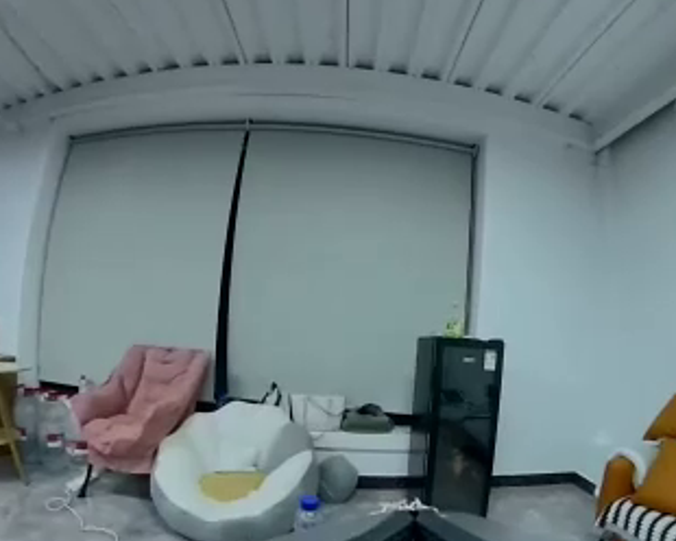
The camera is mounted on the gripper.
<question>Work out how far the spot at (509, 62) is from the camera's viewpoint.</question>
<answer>Depth: 199 cm.</answer>
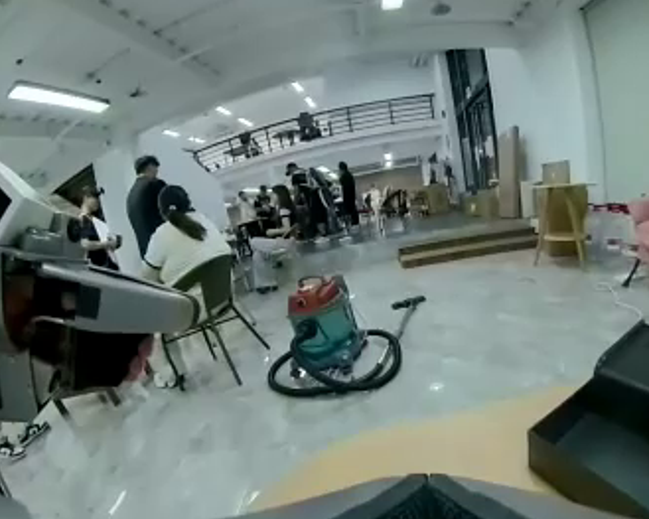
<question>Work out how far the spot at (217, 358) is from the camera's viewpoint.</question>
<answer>Depth: 214 cm.</answer>
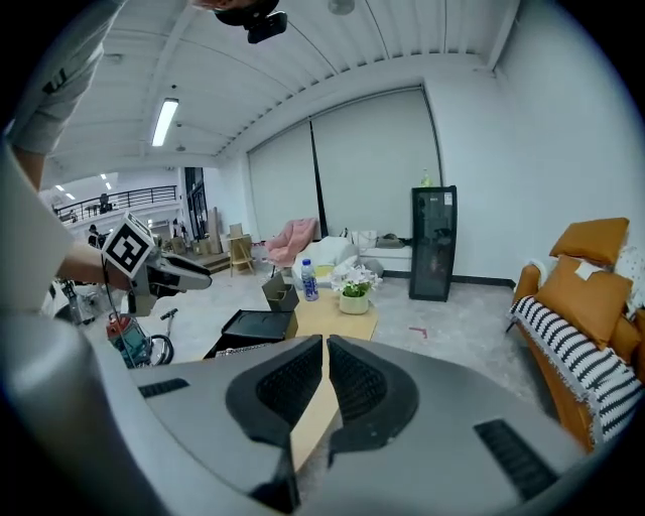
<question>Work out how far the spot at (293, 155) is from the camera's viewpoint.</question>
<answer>Depth: 234 cm.</answer>
